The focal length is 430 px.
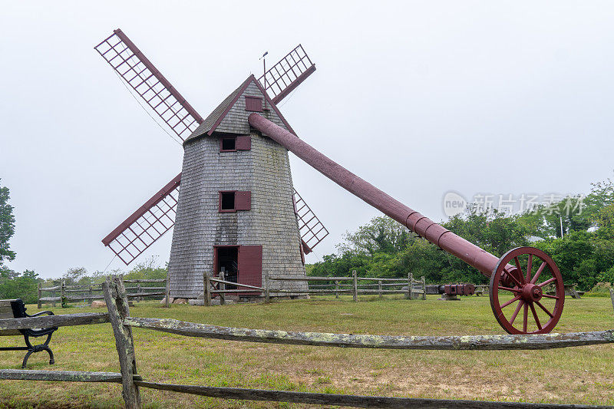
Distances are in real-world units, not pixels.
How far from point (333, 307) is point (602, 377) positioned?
925cm

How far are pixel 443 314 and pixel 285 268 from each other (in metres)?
7.93

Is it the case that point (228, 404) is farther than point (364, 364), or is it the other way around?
point (364, 364)

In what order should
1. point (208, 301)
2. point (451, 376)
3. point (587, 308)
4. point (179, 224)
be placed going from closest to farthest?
point (451, 376) < point (587, 308) < point (208, 301) < point (179, 224)

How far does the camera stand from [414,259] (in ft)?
116

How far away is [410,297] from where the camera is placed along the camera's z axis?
19.0 meters

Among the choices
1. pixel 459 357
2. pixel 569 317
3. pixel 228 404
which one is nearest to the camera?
pixel 228 404

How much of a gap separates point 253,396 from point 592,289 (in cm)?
2627

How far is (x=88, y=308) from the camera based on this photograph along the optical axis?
18.2 m

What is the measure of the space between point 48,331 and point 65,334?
3252 millimetres

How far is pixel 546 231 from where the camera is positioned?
52.6 meters

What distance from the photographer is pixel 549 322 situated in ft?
23.0

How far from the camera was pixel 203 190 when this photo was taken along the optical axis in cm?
1764

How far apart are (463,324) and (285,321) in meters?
3.83

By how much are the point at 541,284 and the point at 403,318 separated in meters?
3.63

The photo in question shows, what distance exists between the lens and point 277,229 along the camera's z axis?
1780 cm

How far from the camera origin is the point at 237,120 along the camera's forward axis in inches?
714

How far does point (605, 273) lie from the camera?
23719mm

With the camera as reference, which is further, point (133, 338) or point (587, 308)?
point (587, 308)

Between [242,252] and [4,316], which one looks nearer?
[4,316]

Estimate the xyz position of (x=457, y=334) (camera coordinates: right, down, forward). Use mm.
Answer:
(2616, 2250, 7445)

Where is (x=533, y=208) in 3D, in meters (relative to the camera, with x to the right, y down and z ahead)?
(28.22, 0.48, 53.41)

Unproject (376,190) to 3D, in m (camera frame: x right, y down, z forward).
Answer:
(1.77, -0.35, 10.92)
